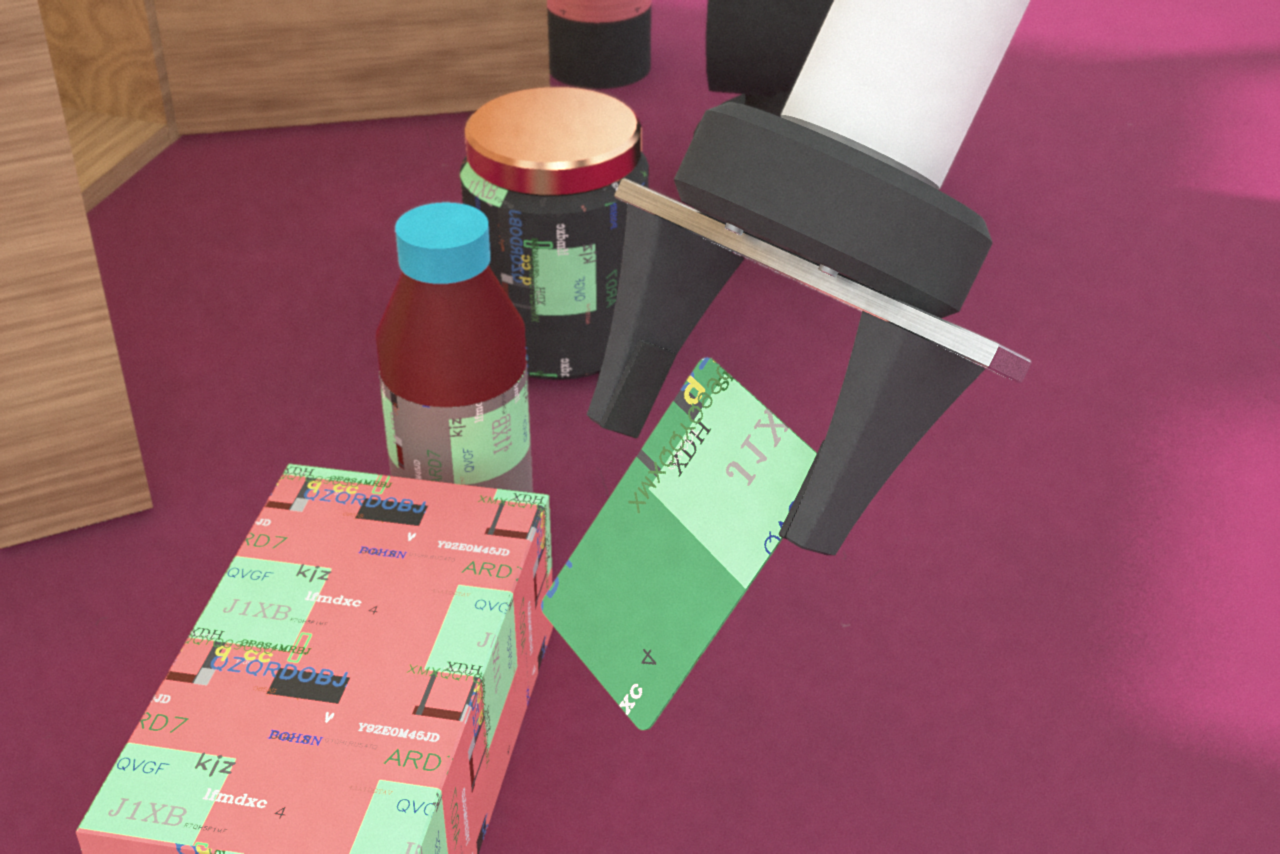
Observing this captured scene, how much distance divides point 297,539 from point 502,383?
85mm

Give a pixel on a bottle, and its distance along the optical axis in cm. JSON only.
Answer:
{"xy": [453, 358], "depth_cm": 53.8}

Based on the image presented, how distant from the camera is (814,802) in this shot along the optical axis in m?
0.516

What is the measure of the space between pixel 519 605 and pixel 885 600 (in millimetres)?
146

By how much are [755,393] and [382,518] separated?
0.212 meters

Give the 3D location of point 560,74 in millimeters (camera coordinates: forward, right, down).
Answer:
(933, -45, -200)

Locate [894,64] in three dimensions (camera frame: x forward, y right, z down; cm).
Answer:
(39.4, 6.1, -8.7)

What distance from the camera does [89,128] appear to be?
863mm

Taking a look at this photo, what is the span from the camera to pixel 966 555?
610 millimetres

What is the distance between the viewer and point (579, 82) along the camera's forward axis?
3.046ft

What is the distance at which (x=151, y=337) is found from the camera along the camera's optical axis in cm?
72.6

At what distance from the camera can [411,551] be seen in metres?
0.520

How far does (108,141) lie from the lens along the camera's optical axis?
2.792ft

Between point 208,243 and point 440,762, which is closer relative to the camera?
point 440,762

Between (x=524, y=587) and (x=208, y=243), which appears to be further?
(x=208, y=243)

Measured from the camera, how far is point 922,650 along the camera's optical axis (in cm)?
57.0

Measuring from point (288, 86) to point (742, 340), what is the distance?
0.310m

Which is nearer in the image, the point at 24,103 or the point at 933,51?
the point at 933,51
